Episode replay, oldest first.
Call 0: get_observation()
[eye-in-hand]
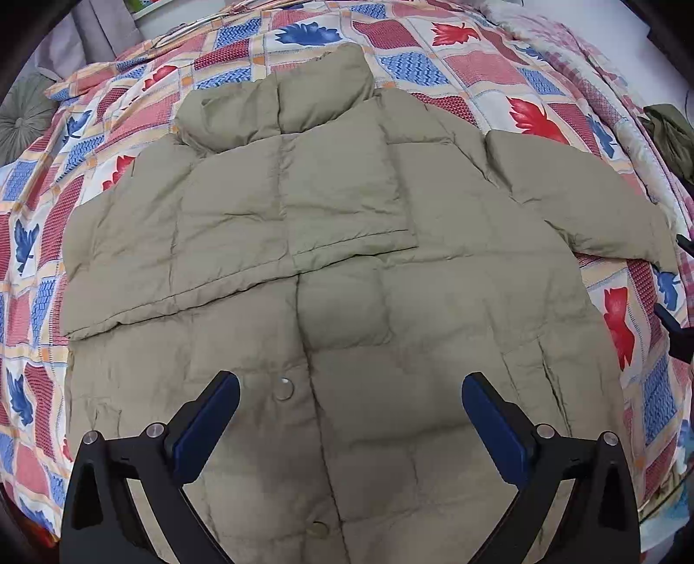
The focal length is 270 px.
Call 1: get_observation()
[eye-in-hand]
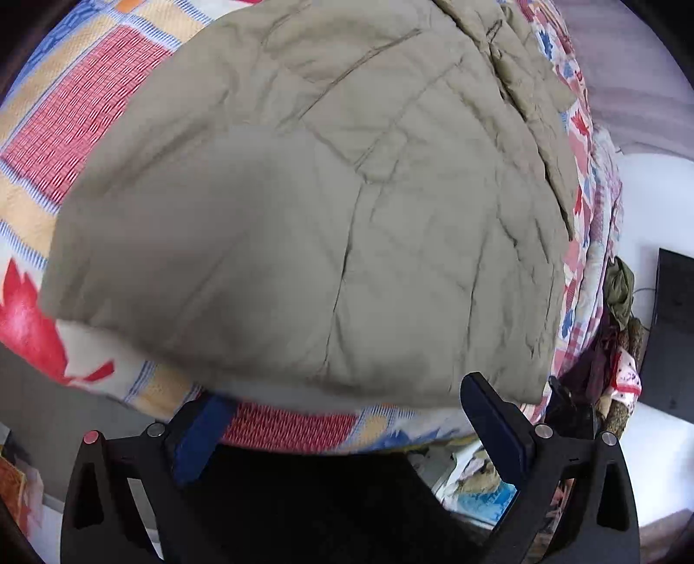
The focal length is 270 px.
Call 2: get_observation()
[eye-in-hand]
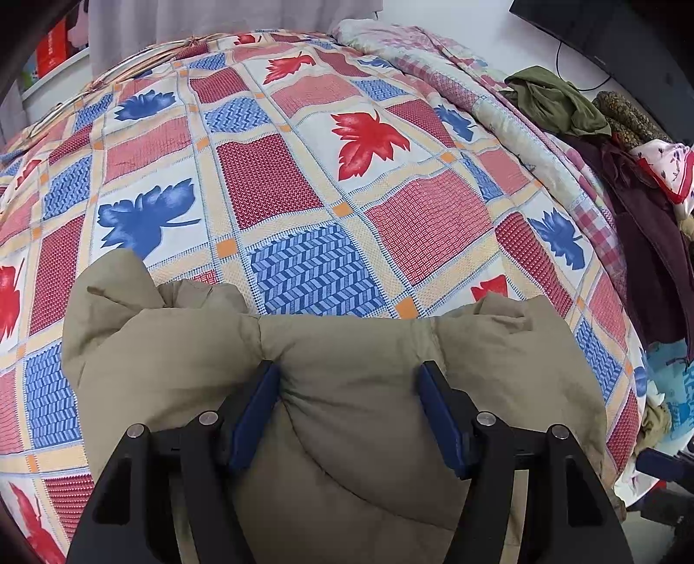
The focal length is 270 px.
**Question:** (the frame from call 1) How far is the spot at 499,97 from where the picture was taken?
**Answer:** roughly 17 cm

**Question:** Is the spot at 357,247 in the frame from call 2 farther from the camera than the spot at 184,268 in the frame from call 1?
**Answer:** yes

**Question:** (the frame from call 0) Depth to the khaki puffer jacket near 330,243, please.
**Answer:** roughly 19 cm

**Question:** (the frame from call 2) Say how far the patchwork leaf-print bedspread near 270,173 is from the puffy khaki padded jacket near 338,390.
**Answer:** roughly 26 cm

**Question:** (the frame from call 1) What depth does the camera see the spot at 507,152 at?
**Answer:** roughly 18 cm

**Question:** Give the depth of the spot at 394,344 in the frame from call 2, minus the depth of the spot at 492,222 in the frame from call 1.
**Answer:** -5 cm

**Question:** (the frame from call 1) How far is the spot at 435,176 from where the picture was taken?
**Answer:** roughly 13 cm

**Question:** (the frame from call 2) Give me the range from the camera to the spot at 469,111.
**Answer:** roughly 45 cm

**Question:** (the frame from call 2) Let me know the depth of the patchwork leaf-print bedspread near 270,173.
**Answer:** roughly 28 cm

